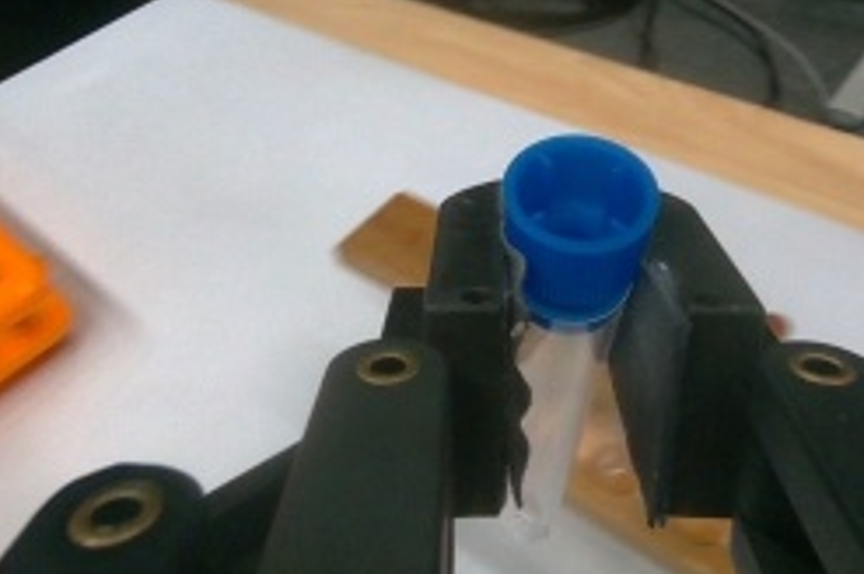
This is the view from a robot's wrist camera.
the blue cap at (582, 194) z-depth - 7.9 centimeters
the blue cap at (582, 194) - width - 1.4 centimeters
